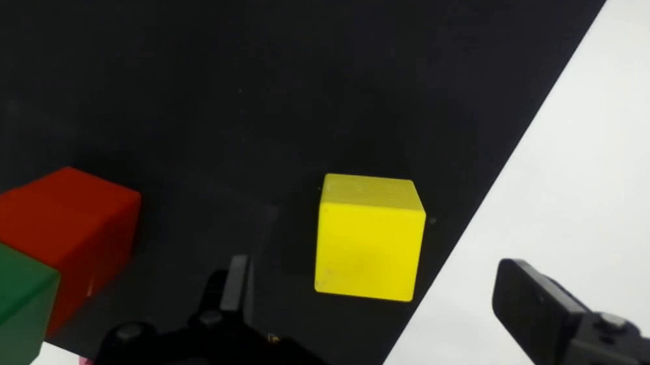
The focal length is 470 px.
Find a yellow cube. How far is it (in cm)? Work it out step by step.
Position in the image: (371, 220)
Edge pixels: (317, 230), (421, 242)
Apparent size = sqrt((421 - 317)^2 + (242 - 230)^2) = 105 px
Real size: about 4.8 cm
Depth = focal length * real size / apparent size = 470 * 4.8 / 105 = 21.5 cm
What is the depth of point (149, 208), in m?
0.30
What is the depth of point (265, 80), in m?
0.26
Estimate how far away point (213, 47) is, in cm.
26.0
